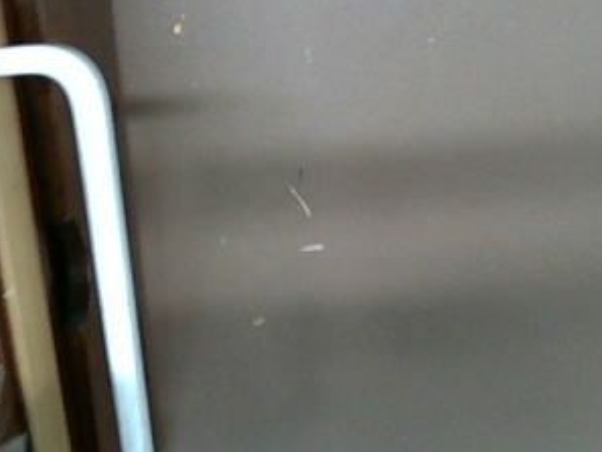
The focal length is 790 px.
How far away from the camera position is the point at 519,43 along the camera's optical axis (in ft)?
1.195

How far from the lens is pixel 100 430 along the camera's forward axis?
27.1 centimetres

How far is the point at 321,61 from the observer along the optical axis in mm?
364

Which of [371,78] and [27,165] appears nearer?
[27,165]

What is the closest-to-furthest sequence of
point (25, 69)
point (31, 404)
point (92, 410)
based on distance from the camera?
point (25, 69)
point (31, 404)
point (92, 410)

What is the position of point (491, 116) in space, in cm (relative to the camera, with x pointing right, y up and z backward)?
(8.6, 5.0, -37.4)

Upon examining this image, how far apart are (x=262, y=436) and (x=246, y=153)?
0.504 ft

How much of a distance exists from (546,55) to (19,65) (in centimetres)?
24.7

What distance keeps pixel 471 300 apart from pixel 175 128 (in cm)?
16.7

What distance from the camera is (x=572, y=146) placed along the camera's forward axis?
1.244 feet

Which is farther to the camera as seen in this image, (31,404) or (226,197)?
(226,197)

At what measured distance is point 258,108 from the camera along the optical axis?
0.369m

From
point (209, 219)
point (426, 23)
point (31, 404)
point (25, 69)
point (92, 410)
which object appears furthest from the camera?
point (209, 219)

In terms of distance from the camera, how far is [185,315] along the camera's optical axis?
1.311 feet

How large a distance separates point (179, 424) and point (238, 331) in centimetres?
6.3

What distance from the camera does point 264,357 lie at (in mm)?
408

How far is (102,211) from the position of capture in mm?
220

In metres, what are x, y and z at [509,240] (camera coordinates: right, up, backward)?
(0.098, -0.006, -0.392)

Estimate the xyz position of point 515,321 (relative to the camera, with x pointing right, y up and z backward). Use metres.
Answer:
(0.104, -0.046, -0.405)

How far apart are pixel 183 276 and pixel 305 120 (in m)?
0.099

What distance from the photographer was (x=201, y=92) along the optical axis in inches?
14.41

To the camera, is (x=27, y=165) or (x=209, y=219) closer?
(x=27, y=165)

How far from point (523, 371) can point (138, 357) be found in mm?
240
